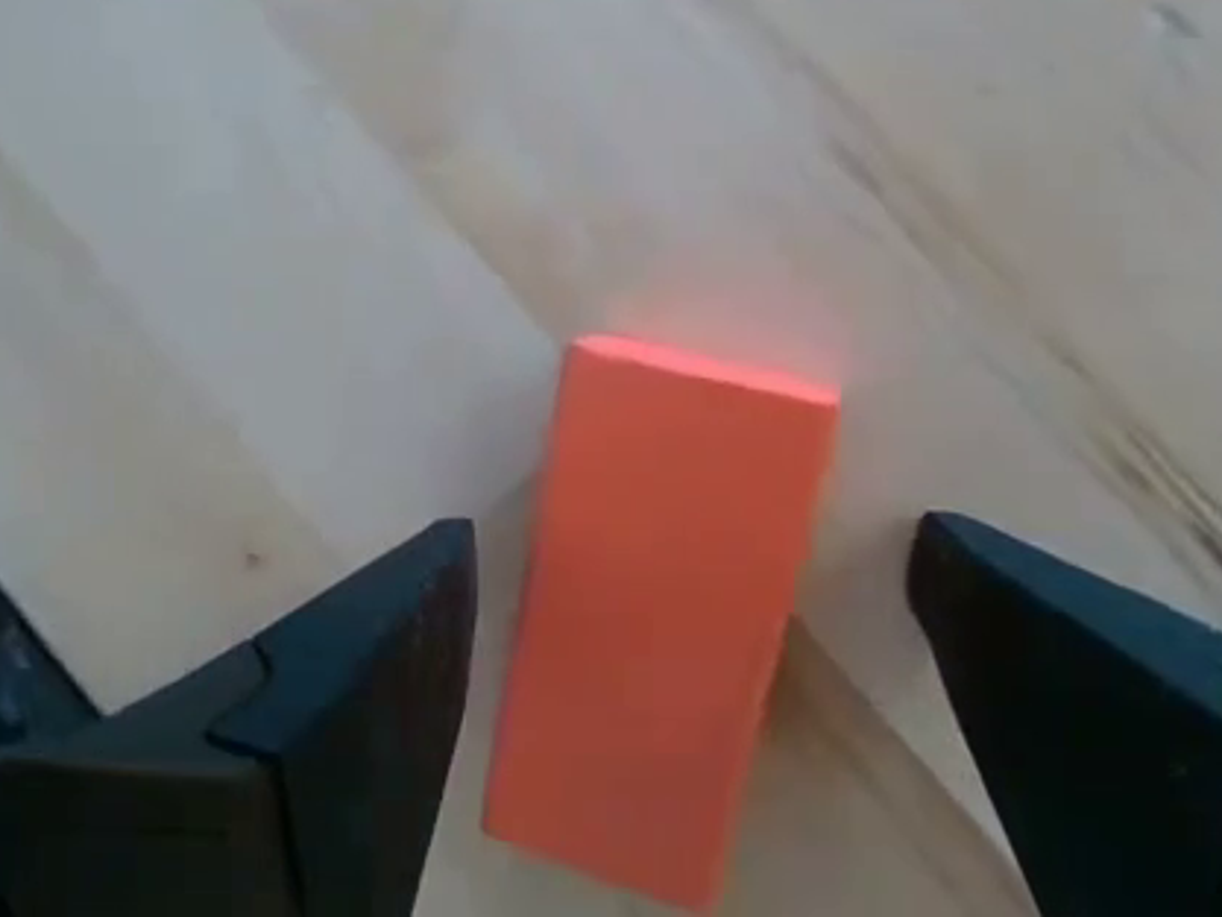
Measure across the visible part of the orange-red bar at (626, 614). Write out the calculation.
Actual size: about 2.6 cm
Endpoints: (525, 591), (782, 650)
Size in pixels = sqrt((782 - 525)^2 + (650 - 591)^2) = 264 px
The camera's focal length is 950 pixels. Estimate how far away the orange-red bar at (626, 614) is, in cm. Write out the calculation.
Distance from the camera = focal length * actual size / size in pixels = 950 * 2.6 / 264 = 9.4 cm
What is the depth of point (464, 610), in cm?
9.7
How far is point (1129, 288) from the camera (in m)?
0.092
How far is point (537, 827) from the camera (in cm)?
10.0
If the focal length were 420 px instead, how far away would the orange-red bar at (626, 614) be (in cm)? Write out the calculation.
Distance from the camera = focal length * actual size / size in pixels = 420 * 2.6 / 264 = 4.1 cm
